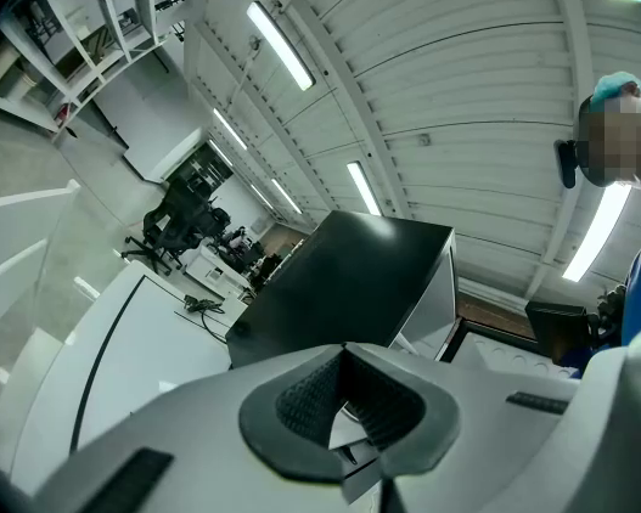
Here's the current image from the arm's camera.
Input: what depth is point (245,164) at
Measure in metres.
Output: About 4.505m.
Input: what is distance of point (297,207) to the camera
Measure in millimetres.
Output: About 4739mm.
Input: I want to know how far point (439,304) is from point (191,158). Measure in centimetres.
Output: About 601.6cm.
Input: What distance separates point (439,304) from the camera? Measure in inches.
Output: About 17.6in.
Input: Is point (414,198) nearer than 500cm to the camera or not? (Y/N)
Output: Y.
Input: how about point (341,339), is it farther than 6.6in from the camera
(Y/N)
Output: Y.
